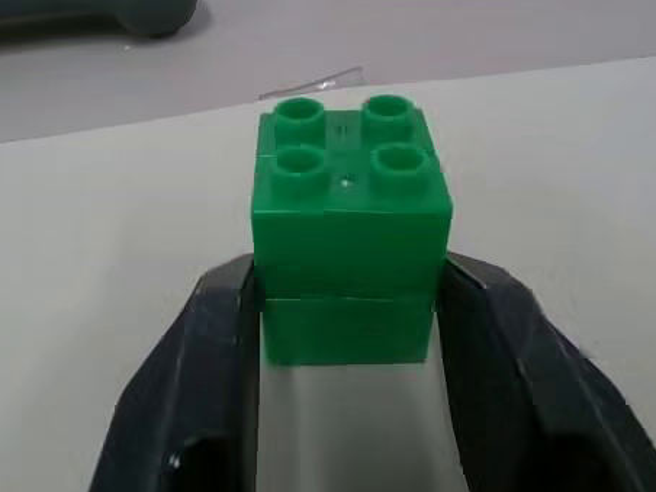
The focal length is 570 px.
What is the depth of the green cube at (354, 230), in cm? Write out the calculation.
True span ≈ 3.1 cm
Edges: (253, 230), (449, 230)
Span in pixels = 449 - 253 = 196 px
Distance from the camera = focal length * true span / span in pixels = 570 * 3.1 / 196 = 9.0 cm
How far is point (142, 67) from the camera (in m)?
0.25
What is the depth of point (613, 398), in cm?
6.9
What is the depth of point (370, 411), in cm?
9.8
